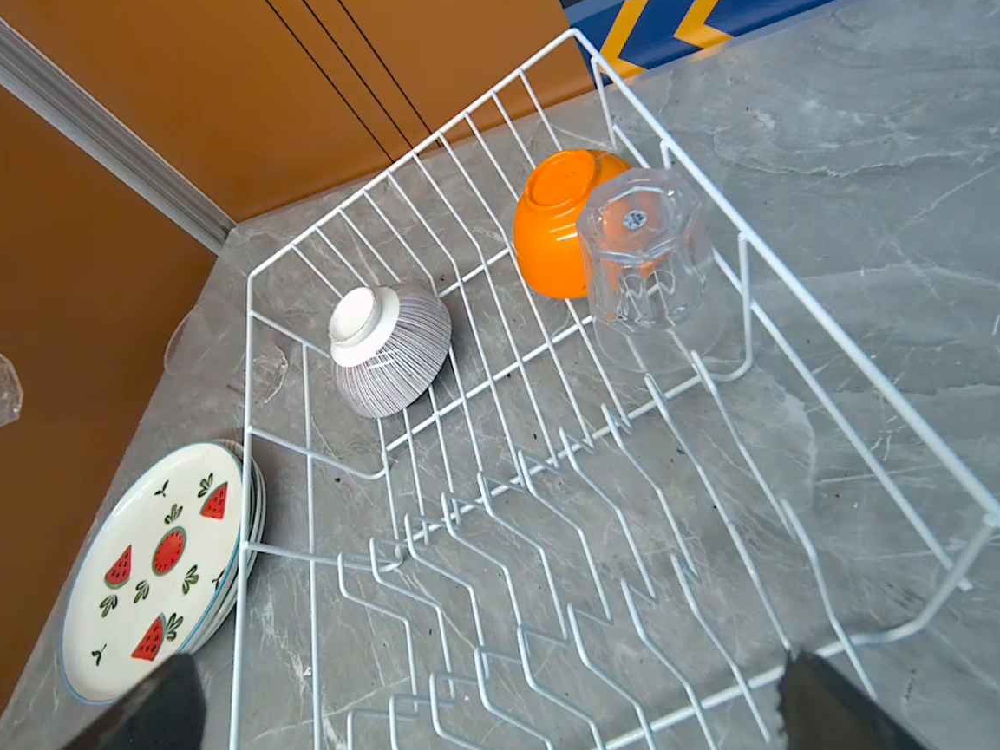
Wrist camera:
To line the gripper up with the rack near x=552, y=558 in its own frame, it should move 4 centimeters right and 19 centimeters down.
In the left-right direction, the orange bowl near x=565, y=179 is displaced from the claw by 6 centimeters right.
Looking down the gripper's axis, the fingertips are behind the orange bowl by 36 centimeters.
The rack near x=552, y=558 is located 29 centimeters from the end effector's fingertips.
